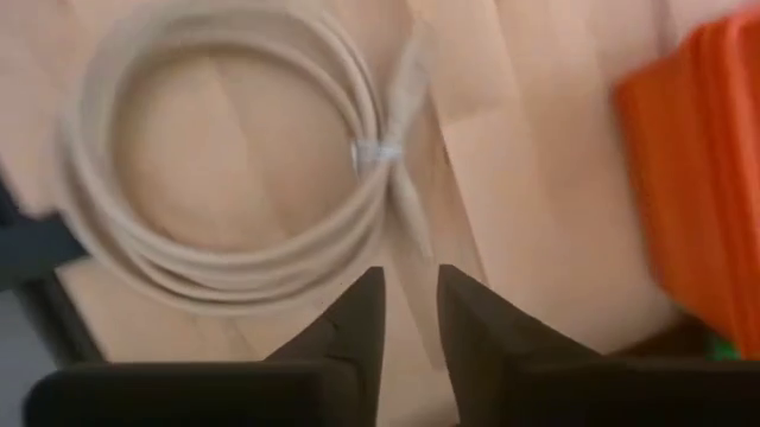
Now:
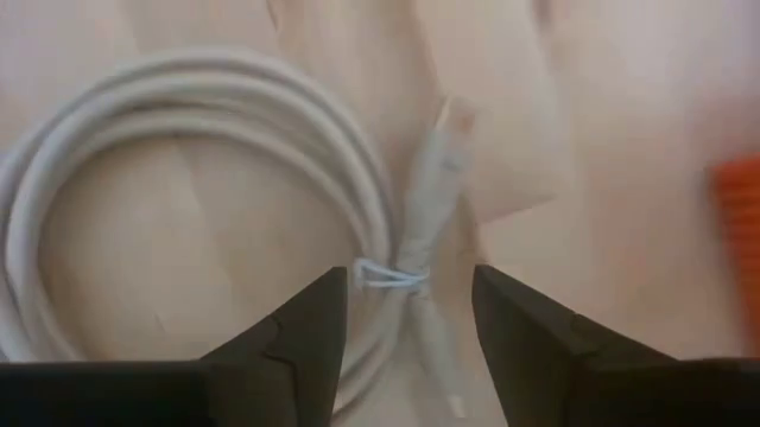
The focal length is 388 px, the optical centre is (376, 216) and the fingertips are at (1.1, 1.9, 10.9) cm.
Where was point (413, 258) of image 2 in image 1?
[394, 135]
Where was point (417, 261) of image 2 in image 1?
[397, 138]
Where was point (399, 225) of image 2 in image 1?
[382, 110]
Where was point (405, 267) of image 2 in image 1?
[388, 142]
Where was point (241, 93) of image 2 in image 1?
[267, 14]
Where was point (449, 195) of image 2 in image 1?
[419, 87]
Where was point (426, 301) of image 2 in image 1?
[402, 172]
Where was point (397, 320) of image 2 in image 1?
[382, 186]
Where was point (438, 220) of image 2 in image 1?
[412, 108]
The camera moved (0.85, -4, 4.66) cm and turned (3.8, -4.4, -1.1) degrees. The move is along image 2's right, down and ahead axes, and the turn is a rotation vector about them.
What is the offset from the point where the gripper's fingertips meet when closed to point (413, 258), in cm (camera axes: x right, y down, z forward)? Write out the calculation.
In image 1: (394, 135)
Lens distortion: small
Without the rotation = (394, 135) rotated by (-3.8, 4.4, 1.1) degrees = (425, 162)
Disparity in y = 162 − 258 = -96 px
Pixels from centre = 162 − 216 = -54 px
Depth = (focal length × move down − pixels from centre × move ahead) ÷ disparity = (388 × (-4) − (-54) × 4.66) ÷ (-96) = (-1552 − (-251.64)) ÷ (-96) = -1300.36 ÷ (-96) = 13.5 cm
Right of the camera = (x − centre x) × depth ÷ focal length = (413 − 376) × 13.5 ÷ 388 = 1.3 cm
Down from the camera = (y − centre y) × depth ÷ focal length = (258 − 216) × 13.5 ÷ 388 = 1.5 cm
From the fingertips = (right, down, depth) − fingertips = (1.3, 1.5, 13.5) − (1.1, 1.9, 10.9) = (0.2, -0.4, 2.6) cm
Would the fingertips close on that exact spot? no
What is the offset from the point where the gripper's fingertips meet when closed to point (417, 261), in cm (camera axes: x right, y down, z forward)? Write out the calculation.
In image 1: (397, 138)
Lens distortion: small
Without the rotation = (397, 138) rotated by (-3.8, 4.4, 1.1) degrees = (428, 165)
Disparity in y = 165 − 261 = -96 px
Pixels from centre = 165 − 216 = -51 px
Depth = (focal length × move down − pixels from centre × move ahead) ÷ disparity = (388 × (-4) − (-51) × 4.66) ÷ (-96) = (-1552 − (-237.66)) ÷ (-96) = -1314.34 ÷ (-96) = 13.7 cm
Right of the camera = (x − centre x) × depth ÷ focal length = (417 − 376) × 13.7 ÷ 388 = 1.4 cm
Down from the camera = (y − centre y) × depth ÷ focal length = (261 − 216) × 13.7 ÷ 388 = 1.6 cm
From the fingertips = (right, down, depth) − fingertips = (1.4, 1.6, 13.7) − (1.1, 1.9, 10.9) = (0.3, -0.3, 2.8) cm
Would the fingertips close on that exact spot? no
